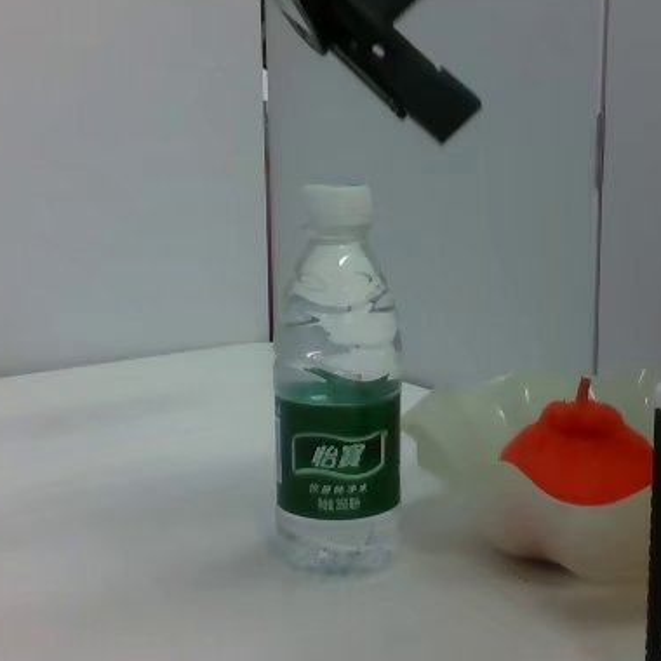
The bottle at (340, 392) measures 5.8 centimetres across.
The bottle at (340, 392) and the pale-green fruit plate at (479, 432) sit about 14.6 centimetres from each other.
Based on the photo, the length of the bottle at (340, 392) is estimated at 17.5 centimetres.
In the depth comparison of the orange at (583, 451) and the pale-green fruit plate at (479, 432), the closer one is the orange.
Seen from the camera, the bottle at (340, 392) lies at a depth of 47.1 centimetres.
